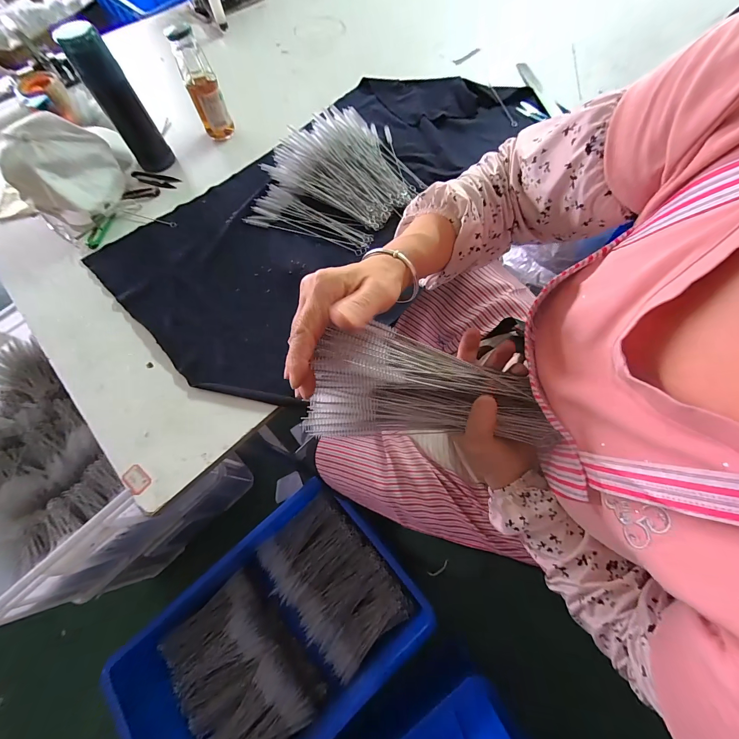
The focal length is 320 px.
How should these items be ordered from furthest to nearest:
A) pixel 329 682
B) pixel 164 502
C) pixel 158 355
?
pixel 329 682 > pixel 158 355 > pixel 164 502

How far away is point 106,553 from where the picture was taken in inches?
25.84

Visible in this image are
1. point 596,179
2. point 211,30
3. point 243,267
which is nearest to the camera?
point 596,179

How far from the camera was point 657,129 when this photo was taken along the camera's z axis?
20.1cm

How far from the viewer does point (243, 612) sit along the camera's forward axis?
0.77m

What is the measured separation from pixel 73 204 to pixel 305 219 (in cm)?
37.3

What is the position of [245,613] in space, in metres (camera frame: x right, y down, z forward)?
(-0.301, 0.593, 0.771)

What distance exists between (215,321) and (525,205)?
431 millimetres

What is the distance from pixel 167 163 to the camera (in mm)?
642

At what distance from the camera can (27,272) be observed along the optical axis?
543mm

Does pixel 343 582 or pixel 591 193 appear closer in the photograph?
pixel 591 193

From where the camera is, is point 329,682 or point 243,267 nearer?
point 243,267

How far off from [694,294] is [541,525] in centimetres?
22.0

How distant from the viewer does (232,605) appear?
0.80 metres

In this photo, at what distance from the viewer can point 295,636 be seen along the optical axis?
842 mm

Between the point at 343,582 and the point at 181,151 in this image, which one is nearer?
the point at 181,151

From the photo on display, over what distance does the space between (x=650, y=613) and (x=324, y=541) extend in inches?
28.45

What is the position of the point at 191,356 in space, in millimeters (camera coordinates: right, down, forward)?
(-257, -18, 459)

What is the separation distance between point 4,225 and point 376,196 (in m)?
0.70

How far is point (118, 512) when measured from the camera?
0.58 metres

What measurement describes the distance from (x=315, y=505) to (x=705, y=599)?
804 millimetres

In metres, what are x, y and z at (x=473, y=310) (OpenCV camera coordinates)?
(0.189, -0.107, 0.575)

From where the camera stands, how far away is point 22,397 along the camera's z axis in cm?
76.5
